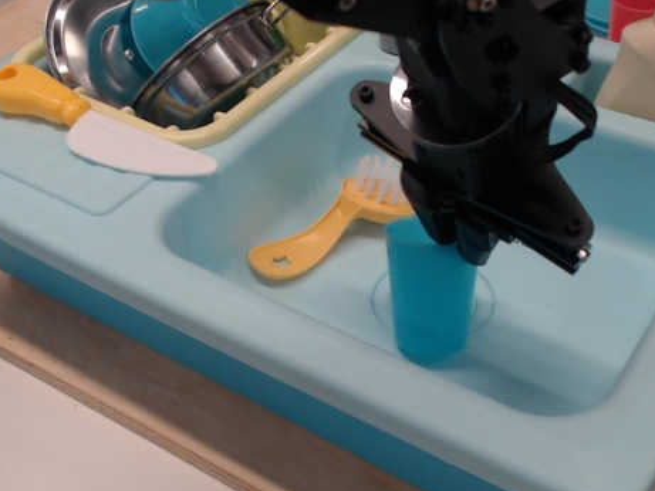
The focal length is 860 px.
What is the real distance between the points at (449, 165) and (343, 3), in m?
0.12
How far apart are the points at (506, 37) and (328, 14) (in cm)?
6.7
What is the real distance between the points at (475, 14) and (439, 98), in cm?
4.5
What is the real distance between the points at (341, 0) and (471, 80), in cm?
5.3
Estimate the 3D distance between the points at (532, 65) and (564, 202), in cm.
7.3
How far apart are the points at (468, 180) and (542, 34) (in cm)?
7.6
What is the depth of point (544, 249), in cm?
30.9
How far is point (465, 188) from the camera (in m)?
0.29
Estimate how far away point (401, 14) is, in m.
0.18
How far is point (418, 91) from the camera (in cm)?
26.0
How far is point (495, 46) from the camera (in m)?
0.21
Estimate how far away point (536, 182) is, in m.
0.29
